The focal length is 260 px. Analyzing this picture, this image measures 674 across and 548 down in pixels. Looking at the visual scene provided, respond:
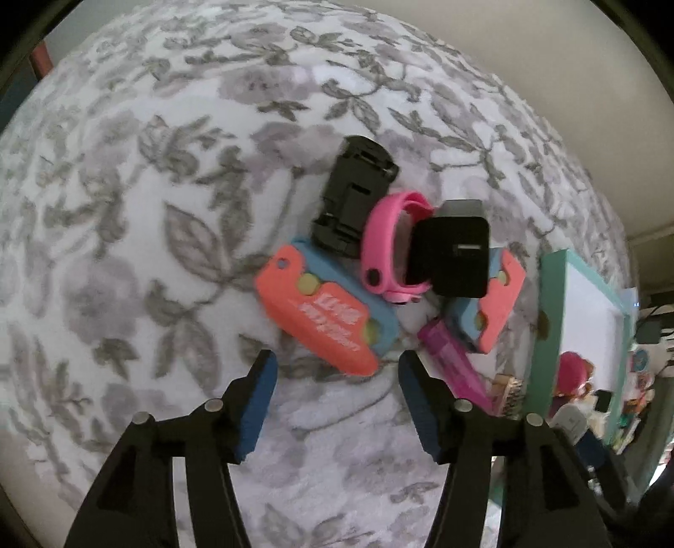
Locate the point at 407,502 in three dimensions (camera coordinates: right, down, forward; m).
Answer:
(0.039, 0.116, 0.101)

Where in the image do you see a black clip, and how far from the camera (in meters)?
(354, 207), 0.091 meters

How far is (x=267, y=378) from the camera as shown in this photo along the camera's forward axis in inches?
3.44

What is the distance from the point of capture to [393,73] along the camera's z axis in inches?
5.29

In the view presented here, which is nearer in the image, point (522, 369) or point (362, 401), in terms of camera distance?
point (362, 401)

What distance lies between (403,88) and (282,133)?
3.78 inches

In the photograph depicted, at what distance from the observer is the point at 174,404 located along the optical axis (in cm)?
8.7

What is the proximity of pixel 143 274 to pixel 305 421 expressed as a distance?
0.095 m

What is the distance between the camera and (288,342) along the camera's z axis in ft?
0.332

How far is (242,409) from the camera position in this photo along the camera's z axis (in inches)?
2.73

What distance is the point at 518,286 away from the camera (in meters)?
0.108

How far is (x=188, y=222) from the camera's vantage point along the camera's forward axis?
0.098m

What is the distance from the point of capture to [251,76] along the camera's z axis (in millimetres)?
113

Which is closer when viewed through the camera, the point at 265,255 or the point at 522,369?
the point at 265,255

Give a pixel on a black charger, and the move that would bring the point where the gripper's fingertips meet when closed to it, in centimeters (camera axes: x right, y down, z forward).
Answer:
(455, 257), offset (4.2, -4.6, -4.7)

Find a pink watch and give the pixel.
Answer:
(388,253)

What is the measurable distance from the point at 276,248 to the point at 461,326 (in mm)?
83

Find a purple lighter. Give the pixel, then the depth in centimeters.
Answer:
[455, 367], 10.3 centimeters

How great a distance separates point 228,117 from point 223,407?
135mm

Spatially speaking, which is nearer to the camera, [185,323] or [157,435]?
[157,435]

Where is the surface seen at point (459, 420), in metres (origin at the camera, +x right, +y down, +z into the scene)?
(0.039, 0.041, 0.067)
